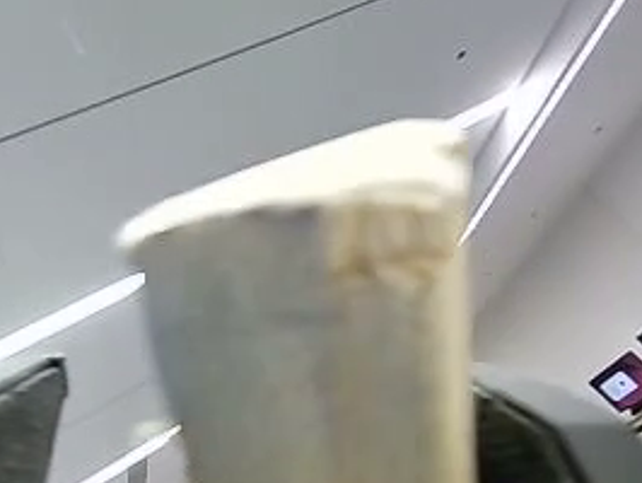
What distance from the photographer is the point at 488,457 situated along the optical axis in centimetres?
7.9

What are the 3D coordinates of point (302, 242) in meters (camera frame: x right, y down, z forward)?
(-0.002, 0.000, 0.069)

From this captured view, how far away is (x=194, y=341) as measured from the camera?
0.072m

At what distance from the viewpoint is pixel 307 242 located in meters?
0.069

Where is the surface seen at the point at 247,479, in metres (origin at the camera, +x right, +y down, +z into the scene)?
(-0.008, 0.025, 0.073)

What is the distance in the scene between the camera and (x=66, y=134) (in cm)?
231.7

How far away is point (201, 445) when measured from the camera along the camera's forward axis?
2.89 inches

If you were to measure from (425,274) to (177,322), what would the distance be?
2.5 centimetres

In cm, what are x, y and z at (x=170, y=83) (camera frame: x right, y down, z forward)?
(-50.0, -51.6, 245.5)

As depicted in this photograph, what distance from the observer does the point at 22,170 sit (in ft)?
7.566

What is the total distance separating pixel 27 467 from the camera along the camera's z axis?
0.084 meters

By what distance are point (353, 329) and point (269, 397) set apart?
11mm

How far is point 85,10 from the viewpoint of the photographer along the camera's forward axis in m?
2.075

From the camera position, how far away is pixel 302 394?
0.234ft

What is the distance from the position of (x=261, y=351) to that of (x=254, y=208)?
1.4 centimetres
